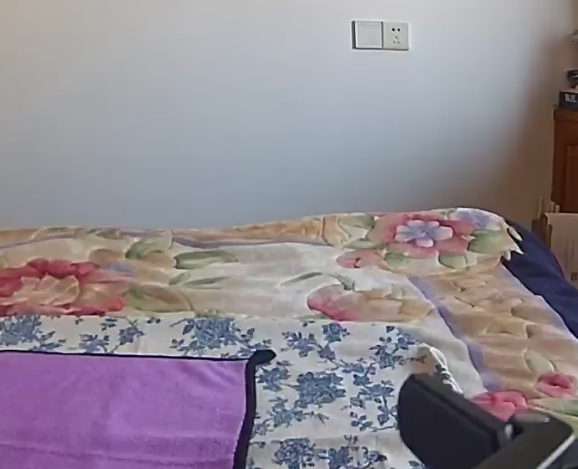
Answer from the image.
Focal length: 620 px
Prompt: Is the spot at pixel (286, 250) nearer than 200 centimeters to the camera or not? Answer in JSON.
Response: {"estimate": true}

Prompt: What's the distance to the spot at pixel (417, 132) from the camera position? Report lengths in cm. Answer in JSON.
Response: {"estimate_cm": 187.8}

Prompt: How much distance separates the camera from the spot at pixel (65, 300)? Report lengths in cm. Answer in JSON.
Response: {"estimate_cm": 84.0}

